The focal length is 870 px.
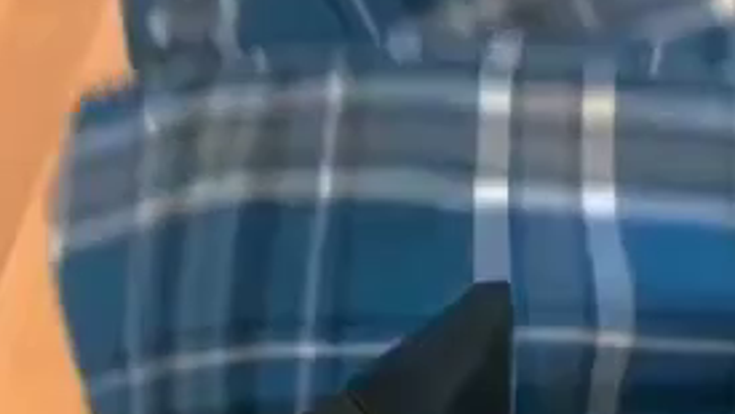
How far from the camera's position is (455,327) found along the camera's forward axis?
3.48 inches

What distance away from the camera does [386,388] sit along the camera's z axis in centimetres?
7.6

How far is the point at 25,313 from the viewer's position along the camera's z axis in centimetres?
27.3

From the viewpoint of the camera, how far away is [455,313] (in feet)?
0.306

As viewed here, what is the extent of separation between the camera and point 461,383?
0.075 meters

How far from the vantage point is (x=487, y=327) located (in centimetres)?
8.8
